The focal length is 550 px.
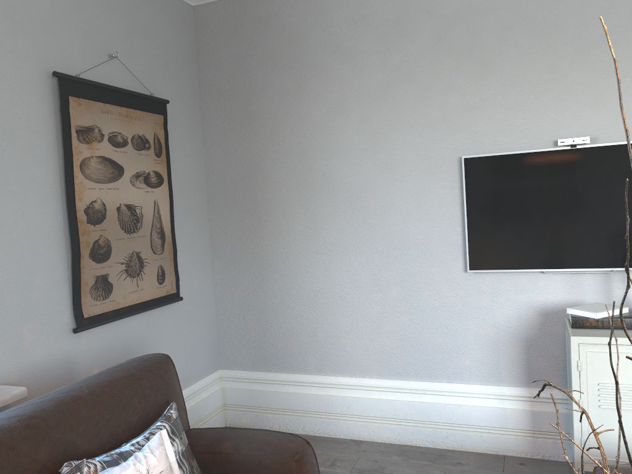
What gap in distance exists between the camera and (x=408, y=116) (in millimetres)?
2970

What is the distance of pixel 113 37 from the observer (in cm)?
274

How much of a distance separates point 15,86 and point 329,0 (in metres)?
1.72

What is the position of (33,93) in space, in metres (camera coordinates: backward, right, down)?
(-2.29, -1.18, -0.58)

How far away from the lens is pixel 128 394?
73.7 inches

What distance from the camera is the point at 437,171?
2.93 meters

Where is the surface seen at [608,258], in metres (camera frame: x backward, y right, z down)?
(-2.63, 1.41, 0.12)

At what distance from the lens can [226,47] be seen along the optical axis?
3343 mm

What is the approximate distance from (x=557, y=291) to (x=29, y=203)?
8.13 ft

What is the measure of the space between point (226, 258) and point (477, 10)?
201cm

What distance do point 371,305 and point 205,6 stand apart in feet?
6.83

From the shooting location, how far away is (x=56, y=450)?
1.57 m

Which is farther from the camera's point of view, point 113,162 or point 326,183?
point 326,183

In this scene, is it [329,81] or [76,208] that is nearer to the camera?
[76,208]

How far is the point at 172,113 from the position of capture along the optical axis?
125 inches

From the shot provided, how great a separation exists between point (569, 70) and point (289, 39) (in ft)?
4.99

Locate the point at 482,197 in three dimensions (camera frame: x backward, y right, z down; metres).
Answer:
(-2.82, 0.86, -0.19)

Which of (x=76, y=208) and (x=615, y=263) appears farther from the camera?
(x=615, y=263)

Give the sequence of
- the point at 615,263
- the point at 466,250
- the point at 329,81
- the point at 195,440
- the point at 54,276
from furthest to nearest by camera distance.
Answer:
the point at 329,81, the point at 466,250, the point at 615,263, the point at 54,276, the point at 195,440

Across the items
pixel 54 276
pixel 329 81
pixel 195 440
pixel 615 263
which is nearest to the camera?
pixel 195 440

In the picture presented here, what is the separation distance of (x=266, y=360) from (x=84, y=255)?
137 centimetres

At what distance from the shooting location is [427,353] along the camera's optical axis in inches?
119

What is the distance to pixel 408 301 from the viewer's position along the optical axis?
120 inches
